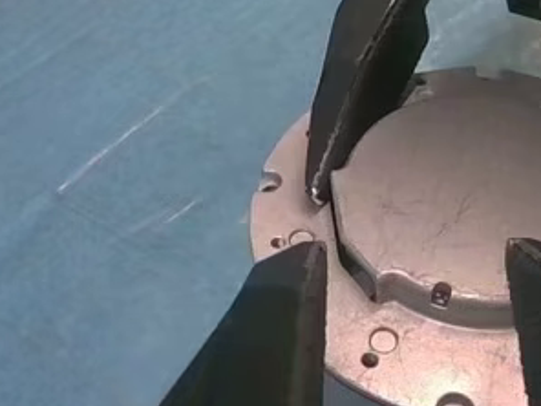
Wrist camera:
Measured from the camera, the spot at pixel column 70, row 291 is 19 centimeters away.
The camera is separated from the spot at pixel column 222, row 33 by 26 centimeters.
Between the spot at pixel column 538, row 134 and the spot at pixel column 487, row 339, the one more in the foreground is the spot at pixel column 487, row 339.
Seen from the camera, the spot at pixel column 468, row 92 lies at a depth of 16 centimeters.
